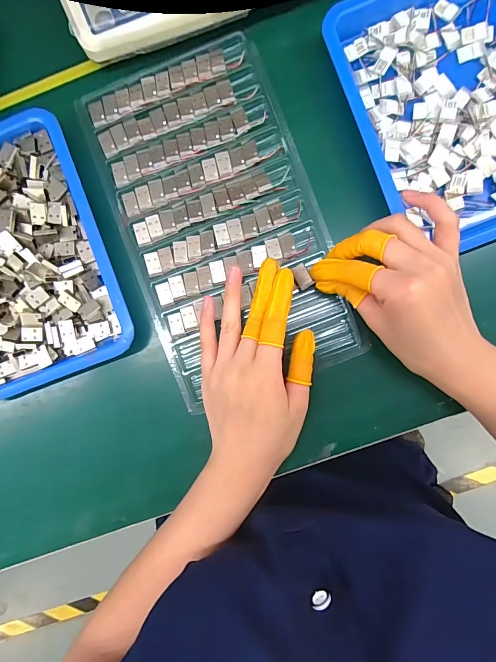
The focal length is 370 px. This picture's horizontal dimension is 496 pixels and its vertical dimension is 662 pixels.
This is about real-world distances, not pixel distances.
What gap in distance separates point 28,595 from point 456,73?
5.219 feet

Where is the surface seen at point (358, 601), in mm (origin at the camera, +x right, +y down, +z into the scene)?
(55, 135, 185)

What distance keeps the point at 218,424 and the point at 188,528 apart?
83 mm

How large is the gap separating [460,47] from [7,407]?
1.628 ft

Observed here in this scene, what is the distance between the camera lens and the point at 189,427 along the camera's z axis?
328 millimetres

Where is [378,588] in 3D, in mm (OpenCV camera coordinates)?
(67, 133, 191)

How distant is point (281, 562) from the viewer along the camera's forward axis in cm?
22.0

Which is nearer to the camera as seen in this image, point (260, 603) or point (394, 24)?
point (260, 603)

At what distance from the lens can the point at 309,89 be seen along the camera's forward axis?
323 mm

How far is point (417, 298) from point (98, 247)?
9.66 inches

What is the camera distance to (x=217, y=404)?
11.22 inches

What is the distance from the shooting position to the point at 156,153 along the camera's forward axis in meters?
0.320

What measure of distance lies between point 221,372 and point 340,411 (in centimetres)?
11.4

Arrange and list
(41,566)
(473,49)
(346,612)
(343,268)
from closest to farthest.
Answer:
1. (346,612)
2. (343,268)
3. (473,49)
4. (41,566)

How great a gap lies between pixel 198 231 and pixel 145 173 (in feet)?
0.227

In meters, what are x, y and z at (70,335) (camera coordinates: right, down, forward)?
(-0.151, 0.004, 0.317)

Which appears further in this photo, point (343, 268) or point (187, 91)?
point (187, 91)

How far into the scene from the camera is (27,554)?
0.339m

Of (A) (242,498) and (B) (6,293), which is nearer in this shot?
(A) (242,498)

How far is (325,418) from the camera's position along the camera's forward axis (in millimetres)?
321

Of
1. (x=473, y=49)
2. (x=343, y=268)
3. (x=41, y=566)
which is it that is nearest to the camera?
(x=343, y=268)

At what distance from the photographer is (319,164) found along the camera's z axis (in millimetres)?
323

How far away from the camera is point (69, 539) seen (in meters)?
0.330
